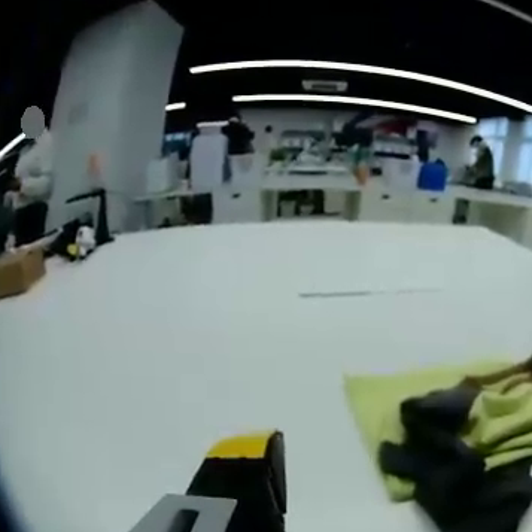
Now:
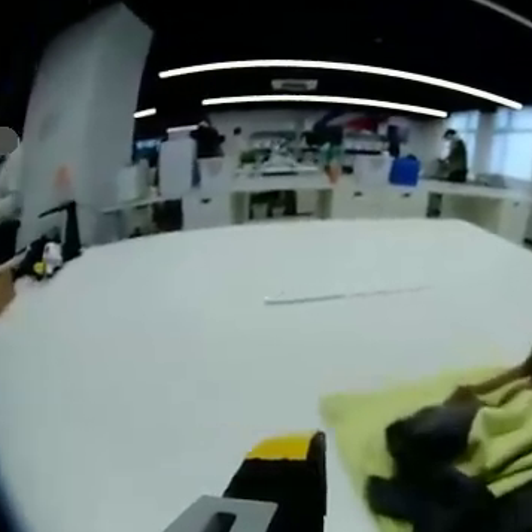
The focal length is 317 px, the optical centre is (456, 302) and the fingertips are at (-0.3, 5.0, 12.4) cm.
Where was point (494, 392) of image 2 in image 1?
[497, 383]
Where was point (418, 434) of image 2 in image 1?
[425, 408]
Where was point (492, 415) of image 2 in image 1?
[491, 398]
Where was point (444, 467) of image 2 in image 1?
[446, 438]
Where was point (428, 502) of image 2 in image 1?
[430, 466]
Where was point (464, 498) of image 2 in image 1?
[460, 466]
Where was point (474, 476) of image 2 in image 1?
[471, 448]
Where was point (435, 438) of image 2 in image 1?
[441, 413]
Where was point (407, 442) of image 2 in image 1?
[416, 415]
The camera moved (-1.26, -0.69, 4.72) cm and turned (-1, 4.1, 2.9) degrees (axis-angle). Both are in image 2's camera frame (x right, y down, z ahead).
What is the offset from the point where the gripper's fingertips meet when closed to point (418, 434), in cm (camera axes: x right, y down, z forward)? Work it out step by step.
Match in image 1: (425, 408)
Lens distortion: too large to triangulate
Estimated depth ≈ 21.5 cm
Right of the camera ≈ -2.8 cm
Down from the camera ≈ 9.6 cm
Offset = (right, down, depth) - fingertips = (-2.8, 9.6, 21.5) - (-0.3, 5.0, 12.4) = (-2.5, 4.6, 9.1) cm
Between the fingers? no
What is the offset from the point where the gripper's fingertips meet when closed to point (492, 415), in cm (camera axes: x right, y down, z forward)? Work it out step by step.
Match in image 1: (491, 398)
Lens distortion: small
Without the rotation = (491, 398) rotated by (1, -4.1, -2.9) degrees = (473, 390)
Disparity in y = 390 - 415 = -25 px
Pixels from centre = 390 - 302 = 88 px
Depth = (focal length * move down - pixels from centre * move ahead) / disparity = (317 * (-0.69) - 88 * 4.72) / (-25) = (-218.73 - 415.36) / (-25) = -634.09 / (-25) = 25.4 cm
Right of the camera ≈ 3.1 cm
Down from the camera ≈ 9.5 cm
Offset = (right, down, depth) - fingertips = (3.1, 9.5, 25.4) - (-0.3, 5.0, 12.4) = (3.4, 4.5, 13.0) cm
Between the fingers? no
